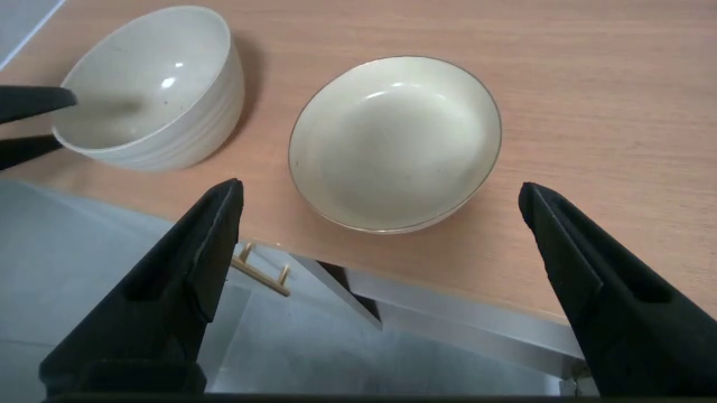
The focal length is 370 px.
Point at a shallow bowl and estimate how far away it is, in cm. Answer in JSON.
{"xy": [394, 142], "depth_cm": 29.5}
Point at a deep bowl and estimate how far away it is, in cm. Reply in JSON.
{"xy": [151, 91], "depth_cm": 34.4}
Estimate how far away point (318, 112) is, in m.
0.31
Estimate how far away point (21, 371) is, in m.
0.55
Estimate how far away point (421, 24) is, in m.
0.38
